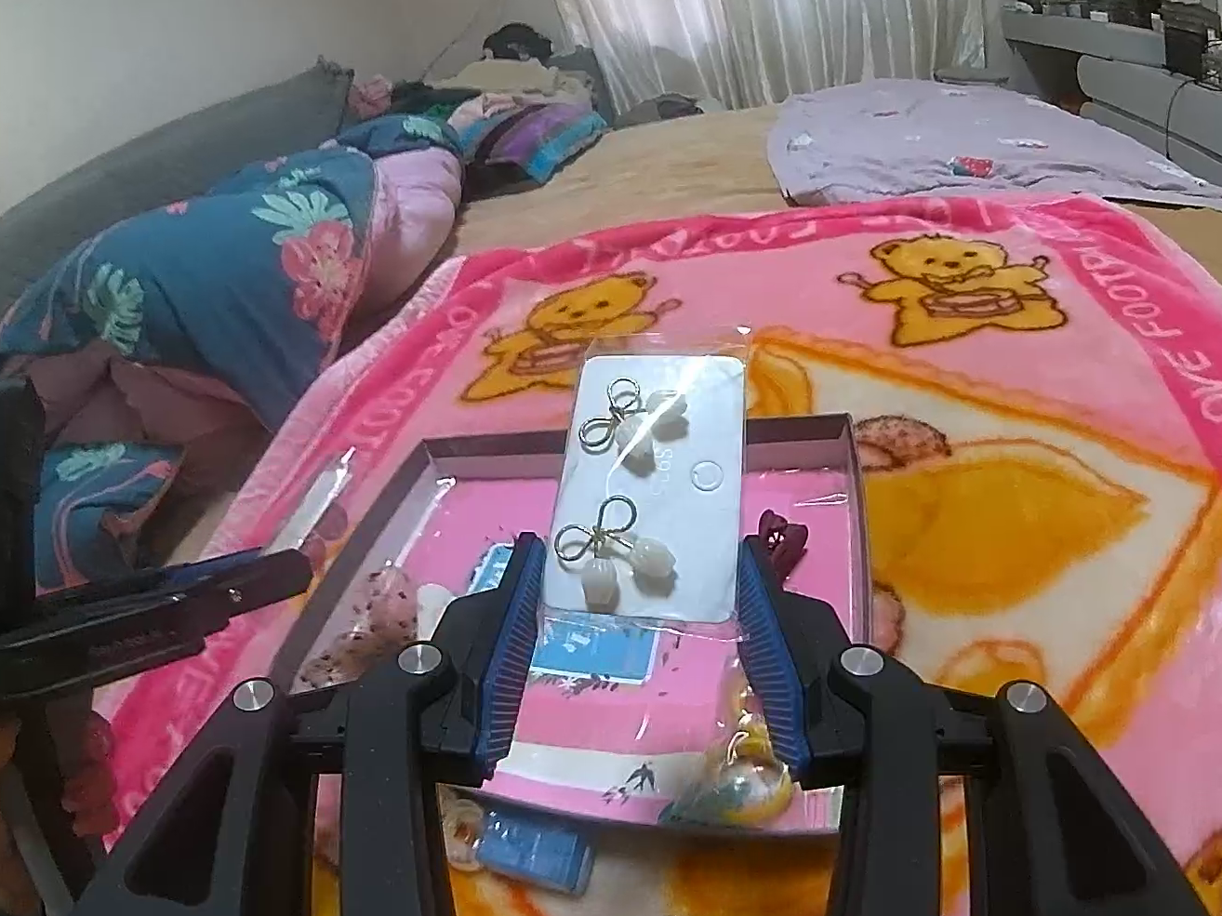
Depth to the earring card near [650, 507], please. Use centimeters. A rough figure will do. From the viewpoint of this photo, the earring card near [650, 507] is 12 centimetres away.
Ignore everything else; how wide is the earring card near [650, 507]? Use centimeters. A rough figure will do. The true width of the earring card near [650, 507] is 4 centimetres.
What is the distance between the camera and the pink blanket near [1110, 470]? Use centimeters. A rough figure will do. The camera depth at the pink blanket near [1110, 470] is 25 centimetres.
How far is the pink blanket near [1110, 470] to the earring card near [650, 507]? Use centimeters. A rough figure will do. As the crow flies, the pink blanket near [1110, 470] to the earring card near [650, 507] is 31 centimetres.
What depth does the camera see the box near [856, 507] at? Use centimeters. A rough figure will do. In camera coordinates, the box near [856, 507] has a depth of 27 centimetres.
